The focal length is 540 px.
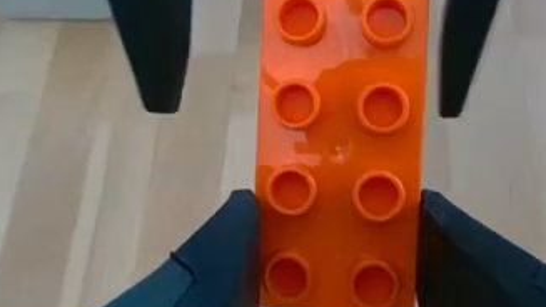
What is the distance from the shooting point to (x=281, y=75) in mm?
108

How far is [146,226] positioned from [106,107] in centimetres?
9.3

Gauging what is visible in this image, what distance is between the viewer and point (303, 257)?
106 millimetres

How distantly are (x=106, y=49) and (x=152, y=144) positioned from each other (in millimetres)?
89

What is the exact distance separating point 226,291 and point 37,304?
0.317 m

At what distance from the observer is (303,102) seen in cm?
10.7

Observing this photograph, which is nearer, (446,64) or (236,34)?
(446,64)

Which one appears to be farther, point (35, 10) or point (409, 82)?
point (35, 10)

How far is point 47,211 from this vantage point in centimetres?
36.1

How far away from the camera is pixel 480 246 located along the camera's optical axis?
7.7cm

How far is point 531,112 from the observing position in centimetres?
32.9

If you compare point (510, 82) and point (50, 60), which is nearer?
point (510, 82)

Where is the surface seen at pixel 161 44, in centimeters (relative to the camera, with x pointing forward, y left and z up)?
(11.9, 2.5, 2.4)

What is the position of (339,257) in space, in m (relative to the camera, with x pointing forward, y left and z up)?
(0.107, -0.013, -0.020)

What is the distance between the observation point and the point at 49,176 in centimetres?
37.0

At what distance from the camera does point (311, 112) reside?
10.5 cm

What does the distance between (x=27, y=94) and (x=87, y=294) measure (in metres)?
0.157

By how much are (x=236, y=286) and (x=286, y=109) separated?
4.7 cm

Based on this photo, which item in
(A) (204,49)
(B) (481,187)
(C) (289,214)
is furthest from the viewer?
(A) (204,49)

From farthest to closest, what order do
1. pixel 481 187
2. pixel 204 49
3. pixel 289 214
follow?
pixel 204 49
pixel 481 187
pixel 289 214

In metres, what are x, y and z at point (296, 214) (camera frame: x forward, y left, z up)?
(0.104, -0.005, -0.011)

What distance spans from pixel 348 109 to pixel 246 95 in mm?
264

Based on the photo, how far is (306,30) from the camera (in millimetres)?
108
